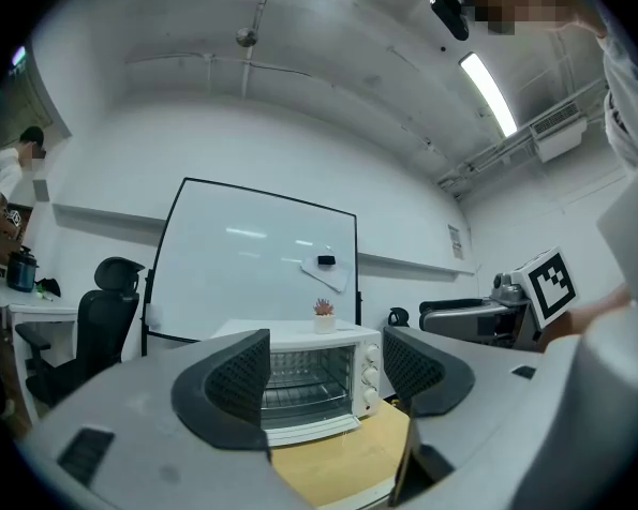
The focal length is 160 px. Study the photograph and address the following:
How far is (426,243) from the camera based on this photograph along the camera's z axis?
1678mm

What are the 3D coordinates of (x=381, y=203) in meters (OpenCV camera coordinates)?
(0.627, -0.528, 1.523)

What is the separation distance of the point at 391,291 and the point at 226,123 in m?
2.208

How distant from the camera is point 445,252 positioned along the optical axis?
1.841 metres

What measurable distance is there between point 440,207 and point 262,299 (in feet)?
8.921

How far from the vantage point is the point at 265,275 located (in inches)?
32.85

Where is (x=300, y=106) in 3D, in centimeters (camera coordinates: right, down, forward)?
(-22.5, -166.4, 142.3)

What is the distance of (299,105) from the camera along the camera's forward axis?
1.411 m

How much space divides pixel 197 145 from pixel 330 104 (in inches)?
55.46

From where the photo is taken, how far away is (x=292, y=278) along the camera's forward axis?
885 mm

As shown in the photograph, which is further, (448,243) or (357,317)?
(448,243)

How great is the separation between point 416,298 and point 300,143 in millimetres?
1998

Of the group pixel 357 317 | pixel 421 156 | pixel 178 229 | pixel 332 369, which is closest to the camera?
pixel 332 369

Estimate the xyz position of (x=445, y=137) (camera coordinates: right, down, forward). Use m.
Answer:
(1.783, -1.677, 1.601)

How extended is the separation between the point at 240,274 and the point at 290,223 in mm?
407

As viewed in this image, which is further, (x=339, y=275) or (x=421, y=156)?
(x=421, y=156)

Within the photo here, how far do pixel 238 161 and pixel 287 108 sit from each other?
3.363ft

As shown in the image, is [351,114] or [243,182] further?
[351,114]

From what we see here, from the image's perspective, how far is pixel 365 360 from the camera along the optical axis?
0.365 meters

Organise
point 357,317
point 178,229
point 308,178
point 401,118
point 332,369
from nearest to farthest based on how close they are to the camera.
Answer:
point 332,369, point 178,229, point 357,317, point 308,178, point 401,118

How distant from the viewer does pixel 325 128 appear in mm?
1545

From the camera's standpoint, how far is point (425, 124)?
1.520 metres

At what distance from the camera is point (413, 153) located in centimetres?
186.1
